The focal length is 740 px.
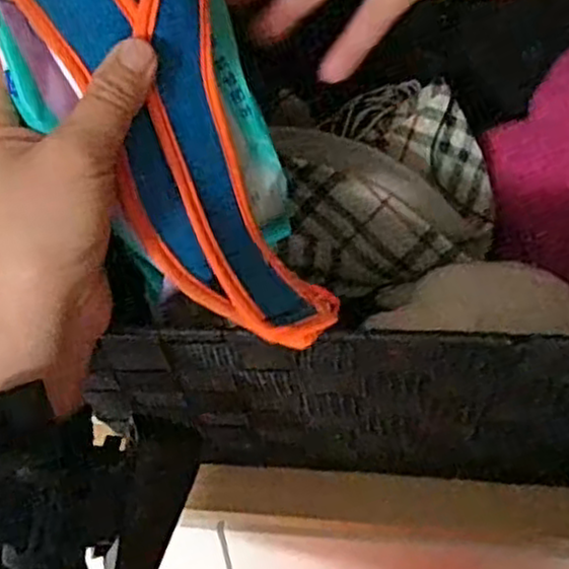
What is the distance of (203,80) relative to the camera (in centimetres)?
31.9

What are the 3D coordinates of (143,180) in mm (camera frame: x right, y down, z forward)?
(-60, -44, 308)

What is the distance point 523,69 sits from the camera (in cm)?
52.8

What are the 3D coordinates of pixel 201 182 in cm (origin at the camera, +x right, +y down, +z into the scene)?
(-3.6, -4.4, 31.5)

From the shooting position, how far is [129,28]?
0.959 feet

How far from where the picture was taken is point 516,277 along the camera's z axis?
1.536 ft

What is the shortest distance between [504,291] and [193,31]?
0.249m

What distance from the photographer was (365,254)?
49.4 cm

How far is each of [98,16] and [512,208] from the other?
0.305m

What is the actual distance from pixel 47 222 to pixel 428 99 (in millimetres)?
321

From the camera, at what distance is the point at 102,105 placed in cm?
27.7

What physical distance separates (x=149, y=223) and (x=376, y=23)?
0.155m

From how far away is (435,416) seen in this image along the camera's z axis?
0.371 m

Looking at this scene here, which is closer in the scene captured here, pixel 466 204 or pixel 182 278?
pixel 182 278

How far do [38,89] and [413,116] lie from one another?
291 mm

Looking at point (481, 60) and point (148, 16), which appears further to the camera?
point (481, 60)

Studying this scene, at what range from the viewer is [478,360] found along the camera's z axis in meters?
0.312

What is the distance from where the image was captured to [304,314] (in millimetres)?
293

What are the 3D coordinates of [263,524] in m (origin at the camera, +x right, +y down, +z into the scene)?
(-0.015, 0.153, 0.480)

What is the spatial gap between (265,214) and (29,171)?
0.404 ft

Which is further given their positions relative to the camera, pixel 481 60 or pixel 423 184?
pixel 481 60

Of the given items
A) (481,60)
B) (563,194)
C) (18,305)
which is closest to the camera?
(18,305)

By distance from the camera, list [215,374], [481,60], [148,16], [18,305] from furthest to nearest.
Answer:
[481,60]
[215,374]
[148,16]
[18,305]
